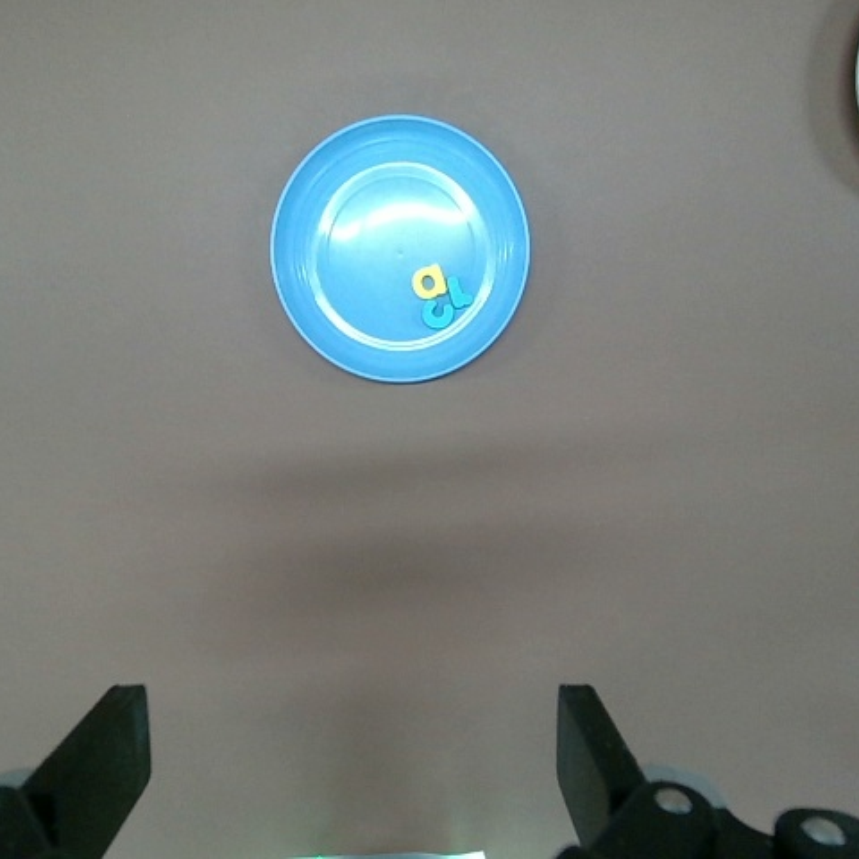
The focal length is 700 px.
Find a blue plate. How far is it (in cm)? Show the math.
Location: (358, 235)
Endpoints: (400, 117), (400, 382)
Apparent span = 382 − 117 = 265 px
Physical span ≈ 19.8 cm
Depth = focal length × physical span / apparent span = 700 × 19.8 / 265 = 52.3 cm
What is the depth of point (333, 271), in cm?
54.9
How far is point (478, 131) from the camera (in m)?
0.531
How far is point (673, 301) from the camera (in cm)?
55.4
